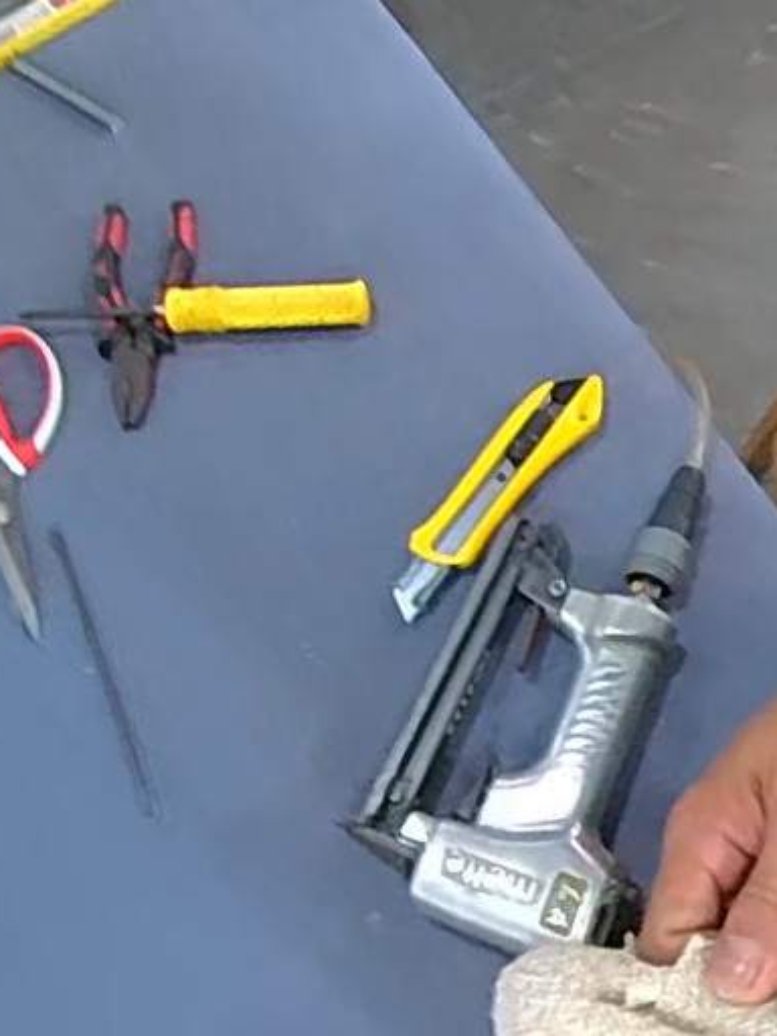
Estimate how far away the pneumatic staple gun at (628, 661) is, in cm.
54.4
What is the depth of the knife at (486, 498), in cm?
60.3
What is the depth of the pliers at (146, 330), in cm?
65.8
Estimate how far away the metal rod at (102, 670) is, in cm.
56.5
